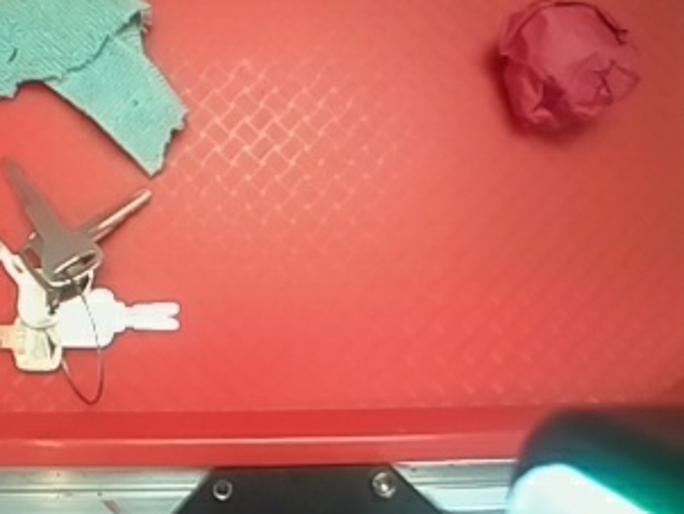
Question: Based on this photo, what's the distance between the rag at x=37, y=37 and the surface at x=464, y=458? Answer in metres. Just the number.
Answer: 0.231

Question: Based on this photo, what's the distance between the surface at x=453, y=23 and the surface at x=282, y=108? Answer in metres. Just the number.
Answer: 0.079

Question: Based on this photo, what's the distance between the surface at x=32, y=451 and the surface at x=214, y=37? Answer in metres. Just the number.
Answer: 0.175

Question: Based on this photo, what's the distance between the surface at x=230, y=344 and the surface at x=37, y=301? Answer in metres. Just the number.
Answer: 0.076

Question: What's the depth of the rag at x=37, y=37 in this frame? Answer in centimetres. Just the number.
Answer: 28.0

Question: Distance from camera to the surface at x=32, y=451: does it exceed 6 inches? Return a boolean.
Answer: True

